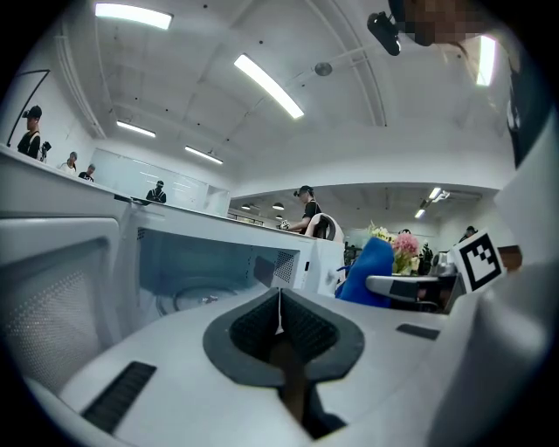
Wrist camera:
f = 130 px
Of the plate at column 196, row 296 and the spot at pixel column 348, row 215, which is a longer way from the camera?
spot at pixel column 348, row 215
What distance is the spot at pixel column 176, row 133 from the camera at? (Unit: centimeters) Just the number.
328
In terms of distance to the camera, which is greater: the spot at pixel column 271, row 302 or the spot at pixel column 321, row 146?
spot at pixel column 321, row 146
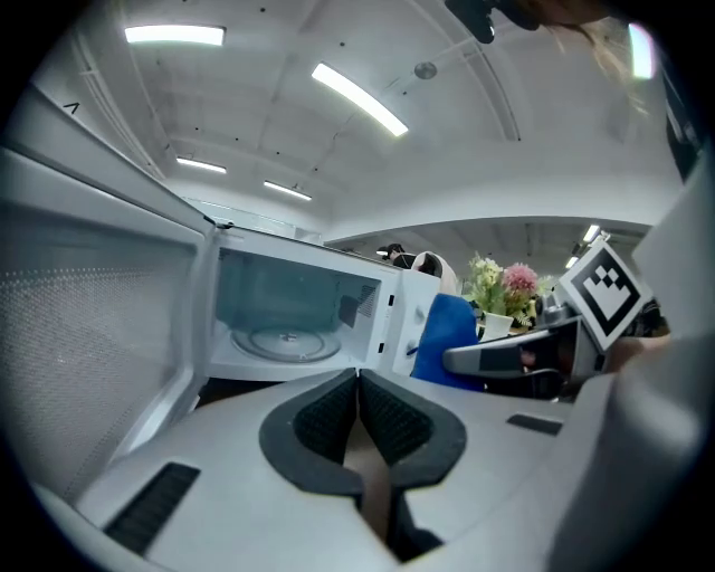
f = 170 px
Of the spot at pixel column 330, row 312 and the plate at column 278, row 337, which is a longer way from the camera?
spot at pixel column 330, row 312
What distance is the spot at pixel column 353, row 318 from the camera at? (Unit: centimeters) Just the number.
41
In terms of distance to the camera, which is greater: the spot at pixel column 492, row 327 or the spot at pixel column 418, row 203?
spot at pixel column 418, row 203
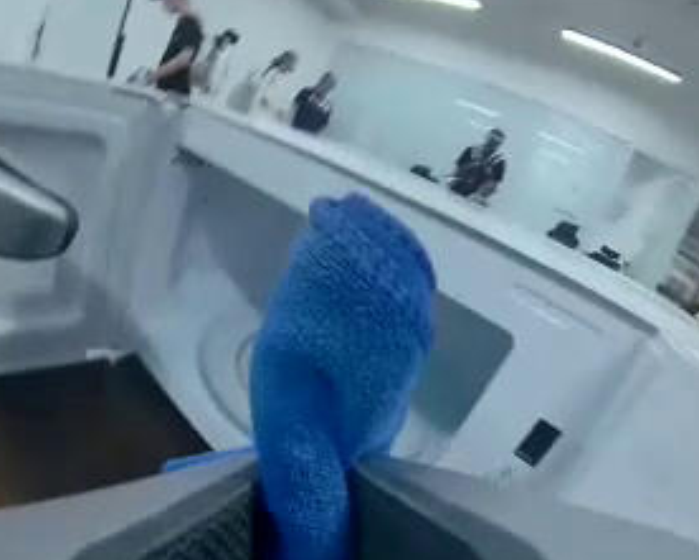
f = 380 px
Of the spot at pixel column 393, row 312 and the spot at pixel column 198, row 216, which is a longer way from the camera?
spot at pixel column 198, row 216
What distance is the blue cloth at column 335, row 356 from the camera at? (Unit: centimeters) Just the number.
9
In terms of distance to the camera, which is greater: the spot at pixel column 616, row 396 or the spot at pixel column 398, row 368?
spot at pixel column 616, row 396
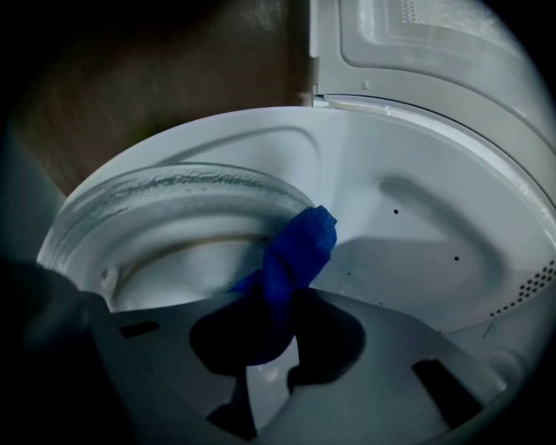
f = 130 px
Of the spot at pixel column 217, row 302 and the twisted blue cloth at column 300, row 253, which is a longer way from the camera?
twisted blue cloth at column 300, row 253
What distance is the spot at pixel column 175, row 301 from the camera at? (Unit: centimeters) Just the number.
7
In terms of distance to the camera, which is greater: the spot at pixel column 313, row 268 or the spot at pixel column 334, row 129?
spot at pixel column 313, row 268
